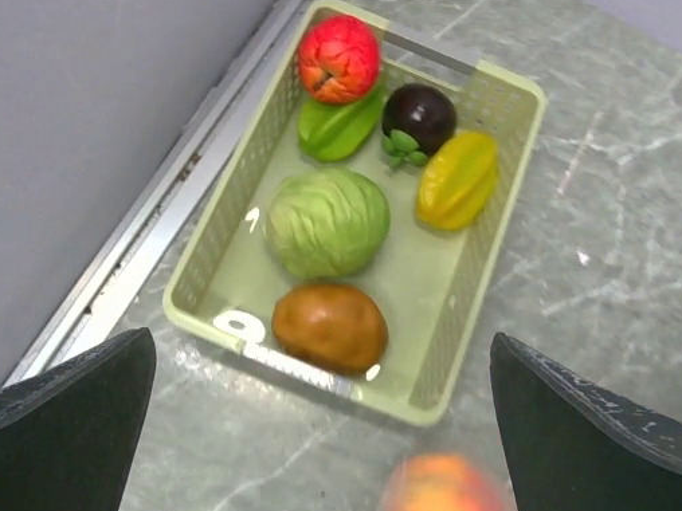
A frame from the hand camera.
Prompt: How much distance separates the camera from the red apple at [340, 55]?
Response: Roughly 444 mm

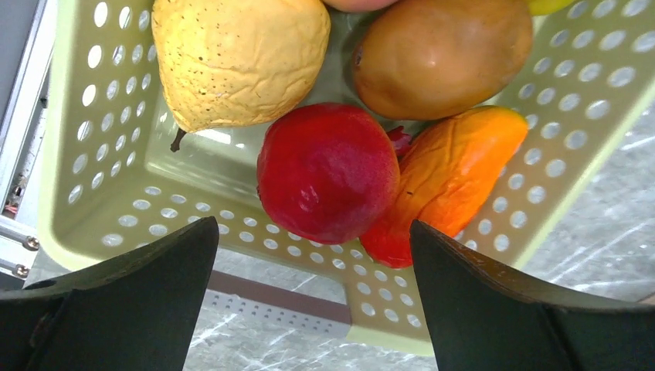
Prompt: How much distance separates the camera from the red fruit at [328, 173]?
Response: Roughly 146 mm

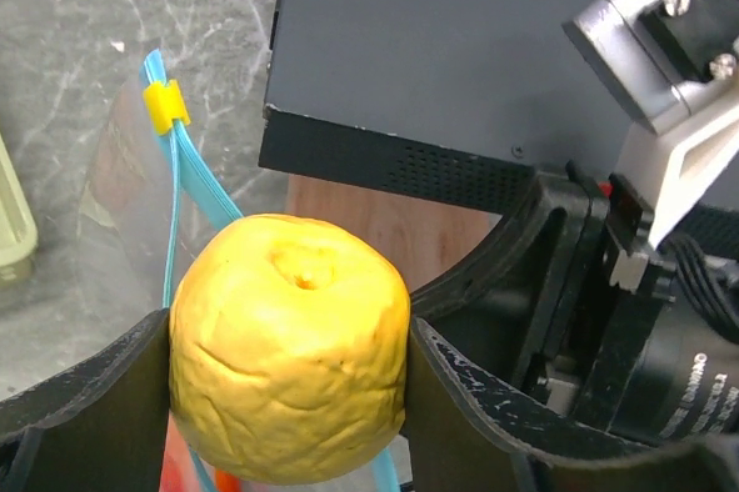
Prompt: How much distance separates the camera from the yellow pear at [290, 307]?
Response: Roughly 118 mm

